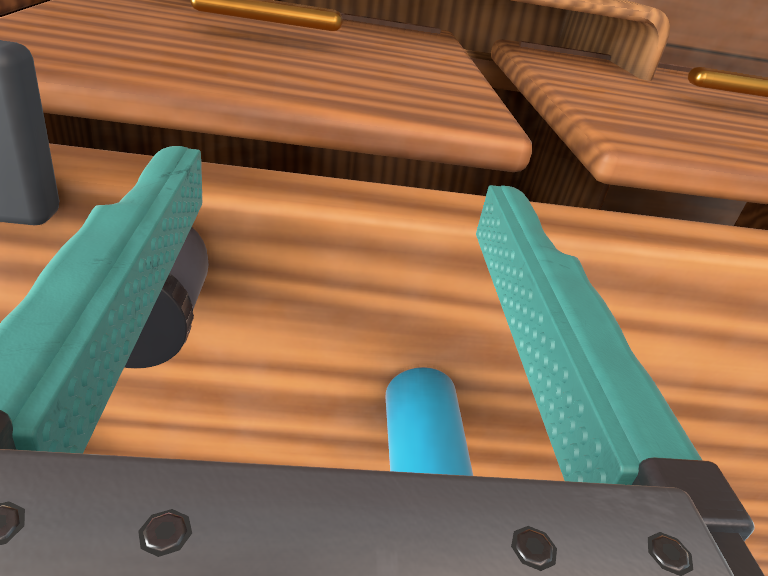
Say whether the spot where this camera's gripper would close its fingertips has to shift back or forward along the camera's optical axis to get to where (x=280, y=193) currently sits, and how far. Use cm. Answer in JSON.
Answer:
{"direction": "forward", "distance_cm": 21.1}

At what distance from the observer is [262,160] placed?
3.719 ft

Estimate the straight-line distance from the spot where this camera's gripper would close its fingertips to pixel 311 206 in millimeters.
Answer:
208

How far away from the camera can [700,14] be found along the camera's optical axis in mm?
1038

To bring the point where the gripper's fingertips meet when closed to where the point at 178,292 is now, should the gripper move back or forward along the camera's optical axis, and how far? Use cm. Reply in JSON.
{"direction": "forward", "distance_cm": 15.0}

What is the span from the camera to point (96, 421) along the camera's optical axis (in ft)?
0.309

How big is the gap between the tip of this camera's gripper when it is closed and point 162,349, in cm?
20.7

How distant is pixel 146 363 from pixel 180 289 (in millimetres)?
51

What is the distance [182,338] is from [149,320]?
2.0cm

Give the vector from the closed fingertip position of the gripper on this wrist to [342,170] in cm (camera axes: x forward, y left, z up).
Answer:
(98.7, 7.3, 21.0)

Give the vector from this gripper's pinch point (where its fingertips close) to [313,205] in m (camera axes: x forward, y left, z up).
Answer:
(0.204, 0.035, 0.026)

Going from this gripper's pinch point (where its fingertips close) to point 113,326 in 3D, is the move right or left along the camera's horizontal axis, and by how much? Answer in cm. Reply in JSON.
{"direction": "left", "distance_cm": 3.6}

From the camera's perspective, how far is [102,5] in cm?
64.8

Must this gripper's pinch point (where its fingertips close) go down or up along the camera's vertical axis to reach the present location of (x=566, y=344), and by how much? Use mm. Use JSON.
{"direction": "down", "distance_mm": 38}

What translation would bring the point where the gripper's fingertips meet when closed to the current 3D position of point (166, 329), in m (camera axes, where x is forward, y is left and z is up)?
(0.152, 0.110, -0.050)

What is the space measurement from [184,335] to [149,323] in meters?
0.020

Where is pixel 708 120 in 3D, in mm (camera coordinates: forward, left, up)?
(624, -355, 183)

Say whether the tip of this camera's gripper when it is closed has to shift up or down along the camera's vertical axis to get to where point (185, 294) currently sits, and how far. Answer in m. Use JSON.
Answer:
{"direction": "down", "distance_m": 0.031}

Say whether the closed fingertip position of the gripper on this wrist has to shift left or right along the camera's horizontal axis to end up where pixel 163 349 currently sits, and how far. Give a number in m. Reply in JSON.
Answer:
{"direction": "left", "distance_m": 0.115}

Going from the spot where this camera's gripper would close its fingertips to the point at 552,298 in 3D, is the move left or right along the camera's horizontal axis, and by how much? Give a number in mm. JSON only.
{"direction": "right", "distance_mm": 46}
